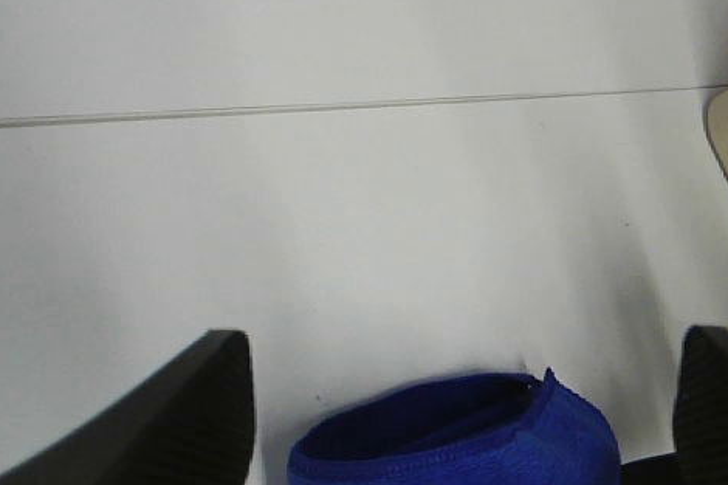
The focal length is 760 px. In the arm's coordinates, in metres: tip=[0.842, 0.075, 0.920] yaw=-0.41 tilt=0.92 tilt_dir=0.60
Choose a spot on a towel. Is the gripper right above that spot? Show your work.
Towel: pixel (454, 479)
Spot straight below the gripper: (130, 439)
Error right in the picture ≈ 0.094 m
Error up in the picture ≈ -0.013 m
Picture right, in the arm's axes = (cos(yaw), sin(yaw)) = (cos(-0.41), sin(-0.41)) = (0.917, -0.399)
Picture up, in the arm's axes = (-sin(yaw), cos(yaw)) = (0.399, 0.917)
Move = error right × picture right + error up × picture up = 0.094 × (0.917, -0.399) + (-0.013) × (0.399, 0.917) = (0.081, -0.049) m
New position = tip + move = (0.842, 0.075) + (0.081, -0.049) = (0.923, 0.026) m
Distance to move = √(0.081² + (-0.049)²) = 0.095 m
Lined up (within 0.02 m)? 0.095 ≥ 0.02, so no
